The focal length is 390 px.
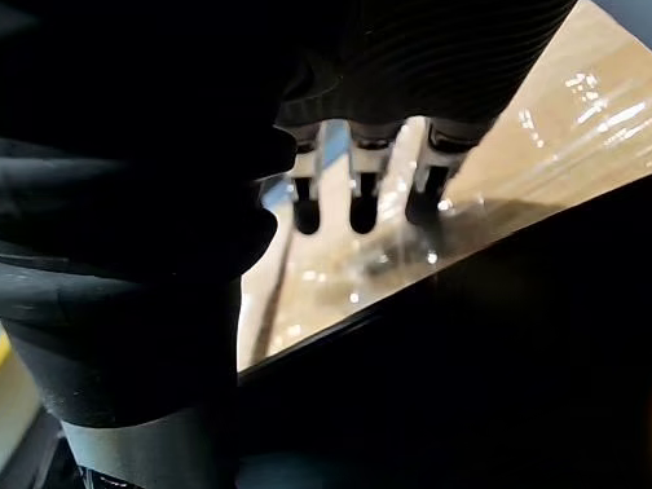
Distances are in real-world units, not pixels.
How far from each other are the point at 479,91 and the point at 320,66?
0.03 m

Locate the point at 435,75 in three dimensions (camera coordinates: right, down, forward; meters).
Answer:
(0.017, -0.026, 0.064)

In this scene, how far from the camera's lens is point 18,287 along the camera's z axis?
0.06 metres

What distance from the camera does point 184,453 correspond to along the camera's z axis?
0.07 metres

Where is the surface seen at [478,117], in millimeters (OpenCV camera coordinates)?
(29, -24, 79)

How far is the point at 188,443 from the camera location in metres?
0.07

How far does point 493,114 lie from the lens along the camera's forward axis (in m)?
0.08

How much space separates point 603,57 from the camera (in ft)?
0.42

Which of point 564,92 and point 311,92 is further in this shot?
point 564,92

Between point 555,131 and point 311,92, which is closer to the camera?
point 311,92

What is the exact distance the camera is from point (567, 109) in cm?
12.8

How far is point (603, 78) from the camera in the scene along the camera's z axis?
12.5 cm

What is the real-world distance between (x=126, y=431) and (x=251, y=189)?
4.7 cm

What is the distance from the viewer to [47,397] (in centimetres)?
6.0

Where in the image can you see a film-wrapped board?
(555,120)

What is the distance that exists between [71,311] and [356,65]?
52 millimetres

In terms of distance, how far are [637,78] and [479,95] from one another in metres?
0.08

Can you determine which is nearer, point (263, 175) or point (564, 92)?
point (263, 175)
